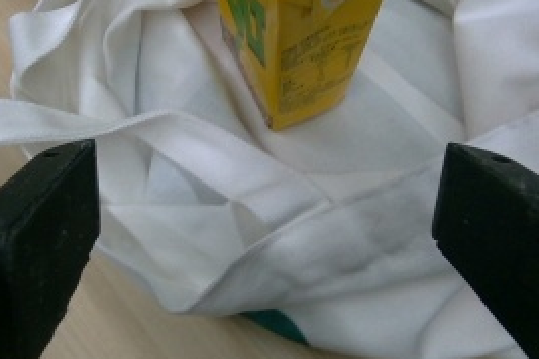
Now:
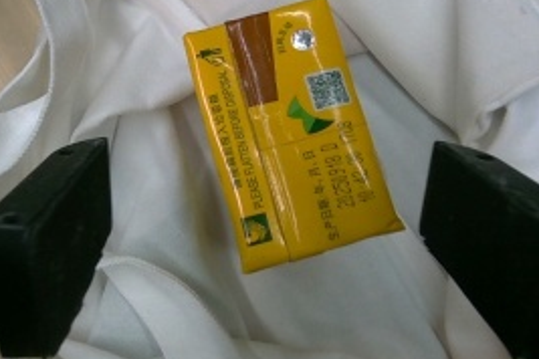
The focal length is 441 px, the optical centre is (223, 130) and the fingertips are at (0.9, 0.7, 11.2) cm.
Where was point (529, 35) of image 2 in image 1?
out of view
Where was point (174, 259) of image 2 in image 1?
[212, 118]
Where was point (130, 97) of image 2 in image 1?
out of view
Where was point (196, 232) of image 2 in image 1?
[227, 101]
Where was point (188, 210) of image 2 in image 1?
[216, 83]
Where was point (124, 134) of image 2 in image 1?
[150, 33]
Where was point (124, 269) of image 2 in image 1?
[168, 130]
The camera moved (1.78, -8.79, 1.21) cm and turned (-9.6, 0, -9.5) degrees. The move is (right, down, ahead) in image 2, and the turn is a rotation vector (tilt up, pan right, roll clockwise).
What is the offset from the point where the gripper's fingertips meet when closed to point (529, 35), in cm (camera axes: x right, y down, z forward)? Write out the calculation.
Same point in image 1: out of view, so can't triangulate
Depth by eye ~ 17.1 cm
Right of the camera ~ 12.0 cm
Down from the camera ~ -3.8 cm
From the fingertips = (right, down, depth) - fingertips = (12.0, -3.8, 17.1) - (0.9, 0.7, 11.2) = (11.1, -4.5, 5.9) cm
Between the fingers? no
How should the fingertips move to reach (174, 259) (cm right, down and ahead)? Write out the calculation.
Same point in image 1: (212, 118)
Lens distortion: small
With the camera's turn undone = (212, 118) rotated by (9.6, 0, 9.5) degrees = (220, 42)
Parallax in y = 42 - 259 = -217 px
Pixels from centre = 42 - 130 = -88 px
Depth = (focal length * move down - pixels from centre * move ahead) / parallax = (441 * (-8.79) - (-88) * 1.21) / (-217) = (-3876.39 - (-106.48)) / (-217) = -3769.91 / (-217) = 17.4 cm
Right of the camera = (x - centre x) * depth / focal length = (174 - 223) * 17.4 / 441 = -1.9 cm
Down from the camera = (y - centre y) * depth / focal length = (259 - 130) * 17.4 / 441 = 5.1 cm
From the fingertips = (right, down, depth) - fingertips = (-1.9, 5.1, 17.4) - (0.9, 0.7, 11.2) = (-2.8, 4.4, 6.2) cm
Between the fingers? no
